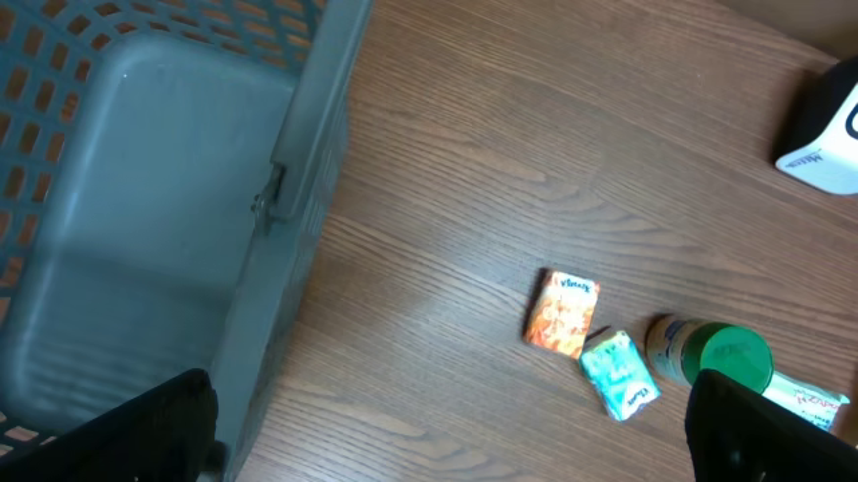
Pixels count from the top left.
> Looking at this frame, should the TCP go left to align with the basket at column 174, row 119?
Yes.
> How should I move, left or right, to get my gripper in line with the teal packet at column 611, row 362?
Right.
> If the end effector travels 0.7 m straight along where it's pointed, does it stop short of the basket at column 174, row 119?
No.
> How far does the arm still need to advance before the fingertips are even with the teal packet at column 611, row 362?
0.250 m.
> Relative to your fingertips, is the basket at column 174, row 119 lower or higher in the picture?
Higher.
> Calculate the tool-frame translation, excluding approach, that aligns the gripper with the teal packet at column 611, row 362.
Right: 0.173 m; down: 0.212 m.
